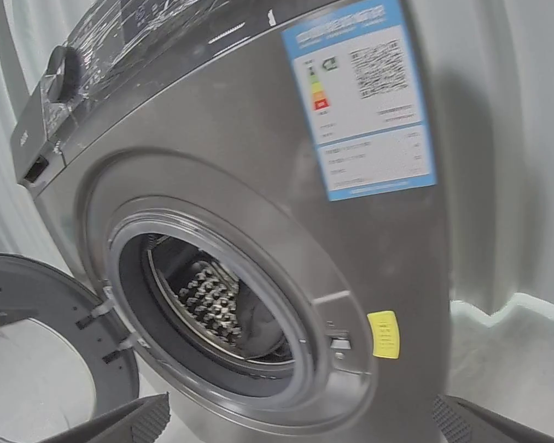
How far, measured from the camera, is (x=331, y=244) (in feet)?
0.655

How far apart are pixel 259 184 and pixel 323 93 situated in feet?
0.253

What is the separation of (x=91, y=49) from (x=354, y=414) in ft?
1.543

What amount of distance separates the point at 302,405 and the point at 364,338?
17.6cm

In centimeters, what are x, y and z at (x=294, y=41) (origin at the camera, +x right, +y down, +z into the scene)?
(0.9, -10.5, 15.3)

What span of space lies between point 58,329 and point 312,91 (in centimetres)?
48.9

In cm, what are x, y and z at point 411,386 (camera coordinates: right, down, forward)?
(12.6, 15.3, 22.1)

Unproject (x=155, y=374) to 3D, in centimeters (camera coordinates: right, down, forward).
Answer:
(-25.1, 30.2, 49.8)

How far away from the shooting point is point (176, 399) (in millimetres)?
509

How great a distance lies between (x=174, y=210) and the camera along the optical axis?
0.269m

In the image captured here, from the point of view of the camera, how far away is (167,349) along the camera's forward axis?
433 millimetres

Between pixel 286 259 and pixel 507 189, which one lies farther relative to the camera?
pixel 507 189

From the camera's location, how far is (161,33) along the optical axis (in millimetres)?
177

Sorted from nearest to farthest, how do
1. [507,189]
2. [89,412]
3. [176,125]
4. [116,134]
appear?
1. [176,125]
2. [116,134]
3. [89,412]
4. [507,189]

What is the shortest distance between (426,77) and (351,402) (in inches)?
12.34

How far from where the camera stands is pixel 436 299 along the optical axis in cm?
17.9

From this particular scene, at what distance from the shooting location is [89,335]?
390 mm

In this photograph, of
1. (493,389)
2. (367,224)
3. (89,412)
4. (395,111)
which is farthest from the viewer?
(493,389)

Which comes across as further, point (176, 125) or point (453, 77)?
point (453, 77)

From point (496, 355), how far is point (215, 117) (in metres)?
0.833

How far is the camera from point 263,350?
44.8 centimetres

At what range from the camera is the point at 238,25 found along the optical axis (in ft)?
0.526

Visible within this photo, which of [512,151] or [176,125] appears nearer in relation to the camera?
[176,125]
